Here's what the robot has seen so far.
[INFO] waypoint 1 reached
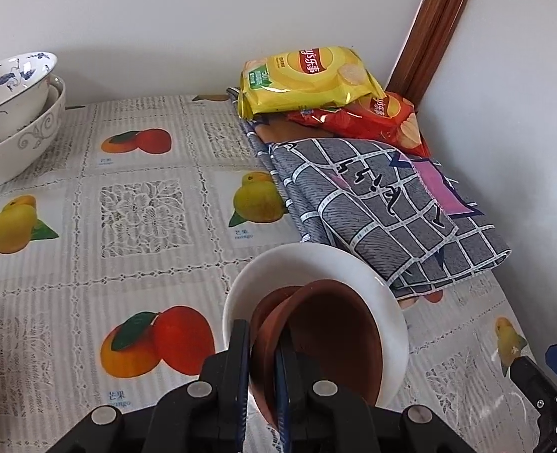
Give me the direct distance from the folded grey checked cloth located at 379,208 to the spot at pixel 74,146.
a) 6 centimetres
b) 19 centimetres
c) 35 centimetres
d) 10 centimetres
c)
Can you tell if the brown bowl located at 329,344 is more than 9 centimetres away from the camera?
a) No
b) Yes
b)
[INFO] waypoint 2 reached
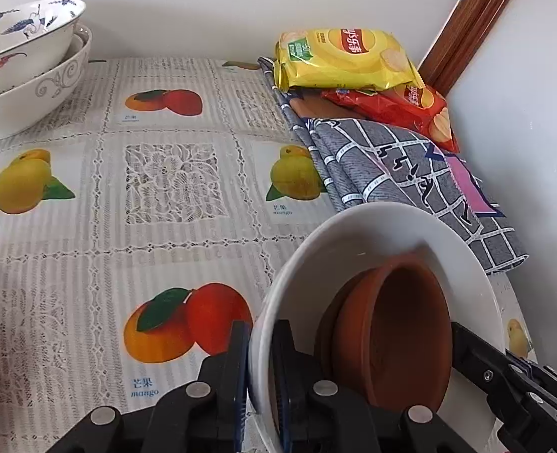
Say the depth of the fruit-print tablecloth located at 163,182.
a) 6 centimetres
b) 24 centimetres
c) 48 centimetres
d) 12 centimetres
b)
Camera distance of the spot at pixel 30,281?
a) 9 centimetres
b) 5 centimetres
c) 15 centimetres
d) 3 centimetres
c)
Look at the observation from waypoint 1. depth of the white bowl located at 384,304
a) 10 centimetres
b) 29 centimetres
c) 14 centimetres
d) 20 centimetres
d)
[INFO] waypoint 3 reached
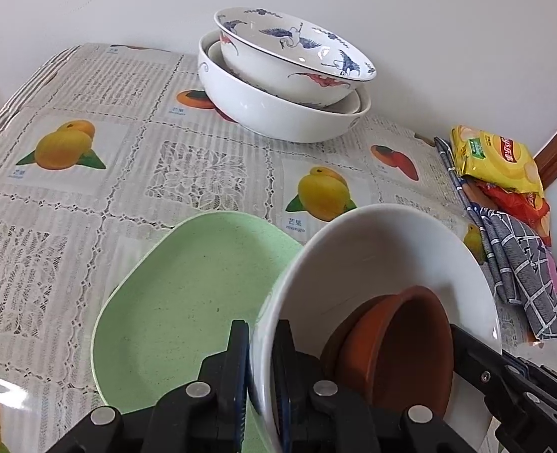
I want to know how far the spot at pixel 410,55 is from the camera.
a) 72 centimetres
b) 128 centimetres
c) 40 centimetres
c)
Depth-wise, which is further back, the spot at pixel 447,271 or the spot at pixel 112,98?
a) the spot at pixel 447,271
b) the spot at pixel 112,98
b)
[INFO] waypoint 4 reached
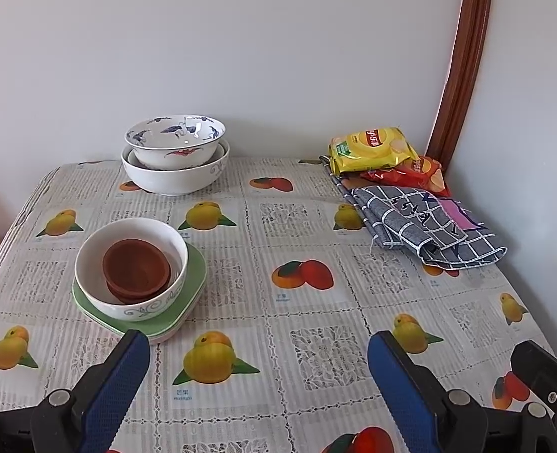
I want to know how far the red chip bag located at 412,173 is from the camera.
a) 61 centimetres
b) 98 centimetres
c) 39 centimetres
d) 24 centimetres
a)
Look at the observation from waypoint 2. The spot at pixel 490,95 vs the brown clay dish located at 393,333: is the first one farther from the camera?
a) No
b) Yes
b)
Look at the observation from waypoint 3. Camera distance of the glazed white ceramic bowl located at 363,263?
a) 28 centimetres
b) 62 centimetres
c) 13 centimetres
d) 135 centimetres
c)
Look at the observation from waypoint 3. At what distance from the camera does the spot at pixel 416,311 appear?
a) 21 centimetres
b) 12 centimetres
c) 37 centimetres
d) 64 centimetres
b)
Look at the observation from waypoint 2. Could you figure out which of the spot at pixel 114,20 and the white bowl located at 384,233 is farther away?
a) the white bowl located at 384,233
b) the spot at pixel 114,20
b)
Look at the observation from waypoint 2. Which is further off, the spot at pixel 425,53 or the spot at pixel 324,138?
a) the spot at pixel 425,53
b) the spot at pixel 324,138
a)
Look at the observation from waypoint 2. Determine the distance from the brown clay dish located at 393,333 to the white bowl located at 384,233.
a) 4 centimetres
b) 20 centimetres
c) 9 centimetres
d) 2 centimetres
a)
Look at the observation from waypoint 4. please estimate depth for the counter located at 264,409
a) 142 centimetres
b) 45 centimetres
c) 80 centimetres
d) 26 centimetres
d)
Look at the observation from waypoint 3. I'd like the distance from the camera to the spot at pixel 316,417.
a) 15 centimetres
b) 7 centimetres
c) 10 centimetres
b)
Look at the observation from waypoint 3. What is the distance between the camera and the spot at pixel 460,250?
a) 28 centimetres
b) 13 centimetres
b)
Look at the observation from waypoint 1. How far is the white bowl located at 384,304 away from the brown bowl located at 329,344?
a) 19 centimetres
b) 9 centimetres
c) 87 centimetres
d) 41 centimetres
b)
